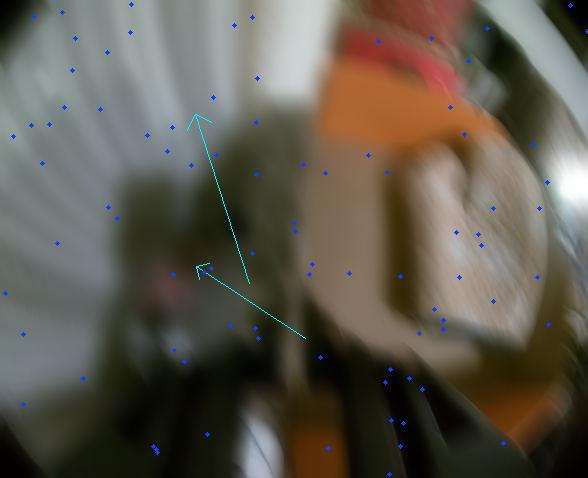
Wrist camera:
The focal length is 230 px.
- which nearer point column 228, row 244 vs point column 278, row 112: point column 278, row 112
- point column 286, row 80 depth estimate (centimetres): 26.4
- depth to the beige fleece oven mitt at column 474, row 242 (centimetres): 15.9
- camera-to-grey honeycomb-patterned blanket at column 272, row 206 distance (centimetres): 19.6
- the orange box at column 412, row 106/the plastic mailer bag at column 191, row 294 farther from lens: plastic mailer bag
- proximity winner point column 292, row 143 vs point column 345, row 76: point column 345, row 76
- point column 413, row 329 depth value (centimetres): 15.3
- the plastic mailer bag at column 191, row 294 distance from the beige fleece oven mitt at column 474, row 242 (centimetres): 47.9
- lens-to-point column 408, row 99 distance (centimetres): 17.1
